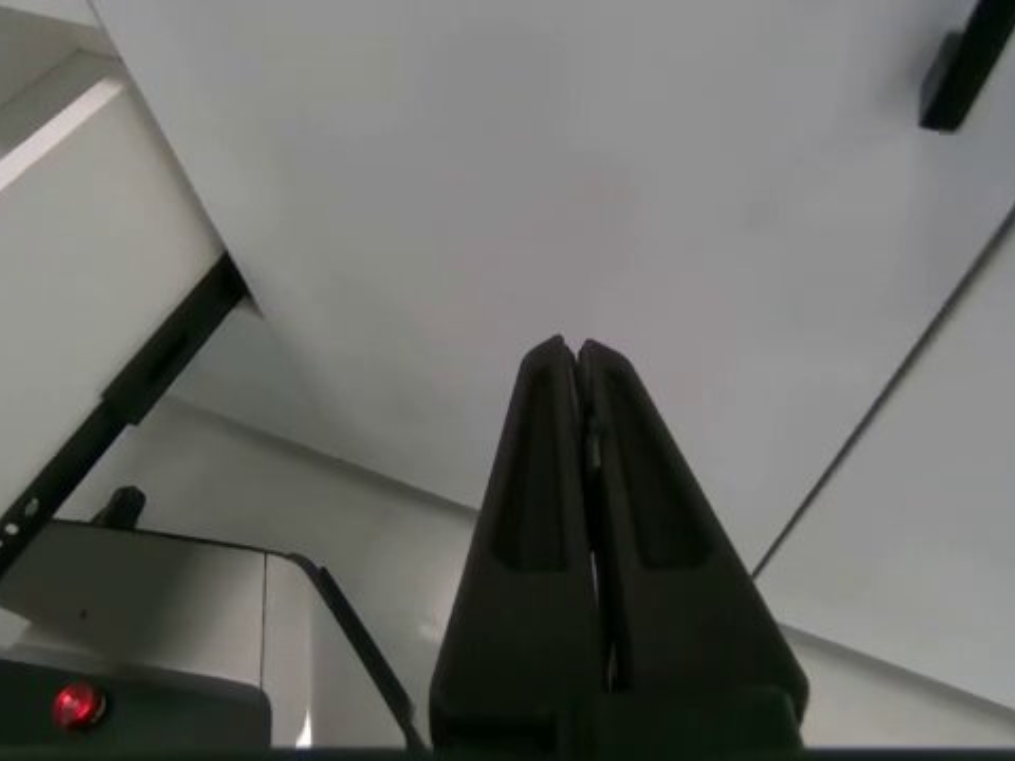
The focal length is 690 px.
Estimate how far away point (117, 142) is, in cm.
34.8
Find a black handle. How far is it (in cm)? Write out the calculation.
Location: (971, 49)
Edge pixels: (942, 46), (990, 72)
Apparent size = √((990 - 942)² + (72 - 46)²) = 55 px
Actual size ≈ 1.4 cm
Depth = focal length · actual size / apparent size = 690 · 1.4 / 55 = 17.6 cm
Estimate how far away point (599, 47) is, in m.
0.212
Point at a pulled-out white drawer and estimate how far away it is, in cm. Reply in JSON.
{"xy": [37, 246], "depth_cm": 32.8}
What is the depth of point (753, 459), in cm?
35.3
